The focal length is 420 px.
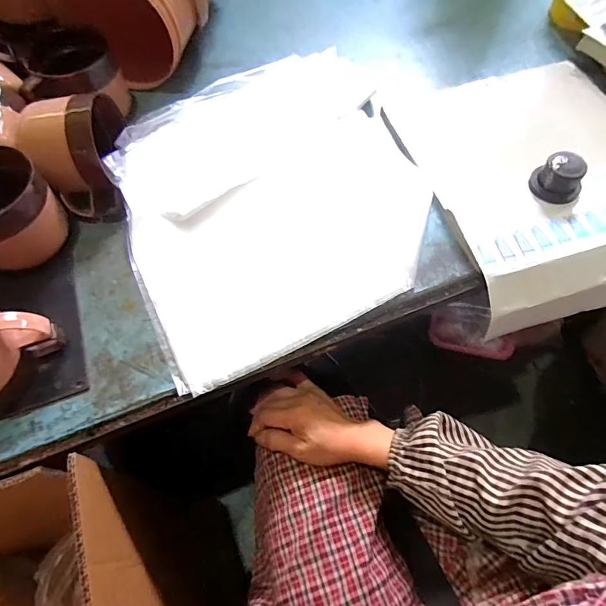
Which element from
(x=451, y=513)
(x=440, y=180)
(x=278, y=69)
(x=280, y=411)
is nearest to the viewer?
(x=451, y=513)

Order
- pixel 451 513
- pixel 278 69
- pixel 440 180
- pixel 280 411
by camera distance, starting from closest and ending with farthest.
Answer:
pixel 451 513
pixel 280 411
pixel 440 180
pixel 278 69

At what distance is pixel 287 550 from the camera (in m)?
0.426

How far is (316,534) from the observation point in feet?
1.390

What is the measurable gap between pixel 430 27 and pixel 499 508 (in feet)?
2.232

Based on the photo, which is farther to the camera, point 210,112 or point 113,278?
point 210,112

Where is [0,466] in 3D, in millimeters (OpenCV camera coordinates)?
(-279, 151, 386)

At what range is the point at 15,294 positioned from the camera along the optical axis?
1.441 feet

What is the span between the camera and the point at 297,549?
1.384 ft

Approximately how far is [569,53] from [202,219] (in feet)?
1.958

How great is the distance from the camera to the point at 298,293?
0.474 metres

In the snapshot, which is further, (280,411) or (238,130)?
(238,130)

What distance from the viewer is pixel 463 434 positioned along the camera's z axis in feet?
1.505

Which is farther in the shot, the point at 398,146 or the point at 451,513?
the point at 398,146

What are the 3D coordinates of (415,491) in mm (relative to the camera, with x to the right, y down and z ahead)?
(112, 186, 413)

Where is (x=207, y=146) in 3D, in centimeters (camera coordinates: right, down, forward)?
(-12.6, -20.5, 54.9)

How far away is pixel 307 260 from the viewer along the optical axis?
501 millimetres

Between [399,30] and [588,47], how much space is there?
0.882 ft

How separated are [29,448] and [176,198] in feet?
1.016

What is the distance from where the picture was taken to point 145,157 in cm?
52.2

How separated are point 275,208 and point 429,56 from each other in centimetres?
35.1

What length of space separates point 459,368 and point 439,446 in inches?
28.56

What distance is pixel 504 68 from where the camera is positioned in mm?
612
